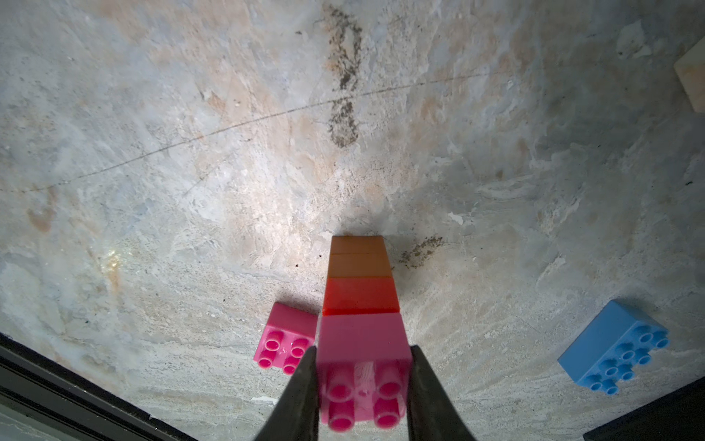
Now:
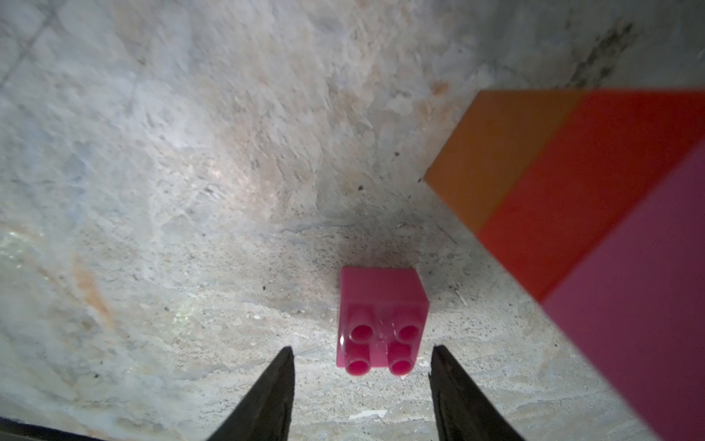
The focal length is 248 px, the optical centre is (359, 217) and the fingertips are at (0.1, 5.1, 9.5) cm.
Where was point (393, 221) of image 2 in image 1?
[311, 287]
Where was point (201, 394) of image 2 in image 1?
[154, 354]
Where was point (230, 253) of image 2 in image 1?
[211, 276]
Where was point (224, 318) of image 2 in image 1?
[191, 310]
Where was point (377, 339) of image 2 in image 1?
[280, 351]
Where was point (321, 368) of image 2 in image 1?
[243, 359]
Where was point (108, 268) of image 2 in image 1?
[131, 262]
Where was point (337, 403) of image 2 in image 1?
[246, 386]
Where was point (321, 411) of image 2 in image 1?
[234, 389]
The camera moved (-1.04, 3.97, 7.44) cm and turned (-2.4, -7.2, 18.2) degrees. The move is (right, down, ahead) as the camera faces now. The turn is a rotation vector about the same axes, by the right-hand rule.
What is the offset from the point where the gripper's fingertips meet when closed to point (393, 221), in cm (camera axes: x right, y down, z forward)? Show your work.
In image 1: (311, 287)
Lens distortion: small, but non-square pixels can throw off triangulation
Estimated depth ≈ 9.4 cm
Right of the camera = (x - centre x) * depth / focal length = (393 - 359) * 9.4 / 248 = 1.3 cm
Down from the camera = (y - centre y) * depth / focal length = (221 - 217) * 9.4 / 248 = 0.2 cm
From the fingertips = (right, down, depth) - fingertips = (1.3, 0.2, 9.4) - (0.1, 5.1, 9.5) = (1.2, -4.9, -0.1) cm
Between the fingers? no
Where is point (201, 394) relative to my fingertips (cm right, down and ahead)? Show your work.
In image 1: (154, 354)
Lens distortion: small, but non-square pixels can throw off triangulation
Estimated depth ≈ 12.5 cm
Right of the camera ≈ -8.0 cm
Down from the camera ≈ 8.4 cm
From the fingertips = (right, down, depth) - fingertips = (-8.0, 8.4, 12.5) - (0.1, 5.1, 9.5) = (-8.1, 3.3, 3.0) cm
Between the fingers? no
